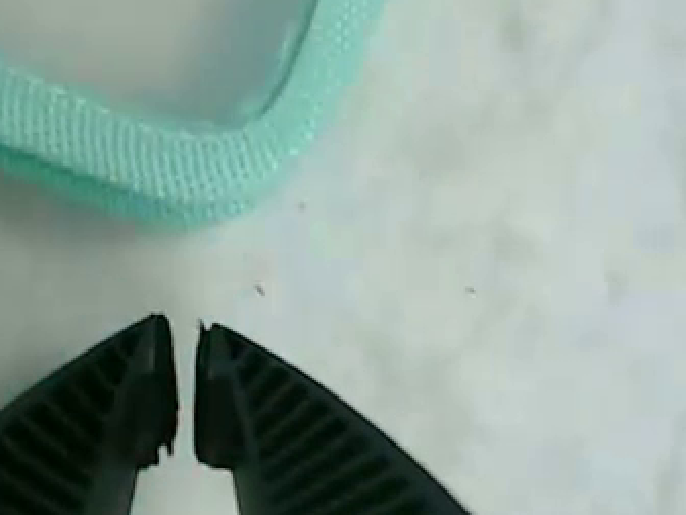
From the camera, how far is the spot at pixel (268, 464)? Tell me briefly.
Answer:
Close to 0.109 m.
Find the distance between the spot at pixel (290, 303) and the camera. Tell me briefly.
Answer:
0.170 m from the camera.
What distance separates the spot at pixel (17, 80) from the spot at pixel (268, 464)? Tell me briefly.
Answer:
Close to 0.080 m.
Work out how far the spot at pixel (180, 99) is from the camera's viewpoint. Answer in a sentence.
Answer:
It's roughly 0.166 m from the lens.
How far back from the lens is the spot at pixel (380, 505)? Answer in a sentence.
Answer:
That's 0.102 m.
The spot at pixel (427, 105) — depth? Tell me briefly.
Answer:
0.181 m, roughly.
Distance from the spot at pixel (564, 35) to the spot at pixel (427, 105)? Tell me briefly.
Answer:
approx 0.033 m
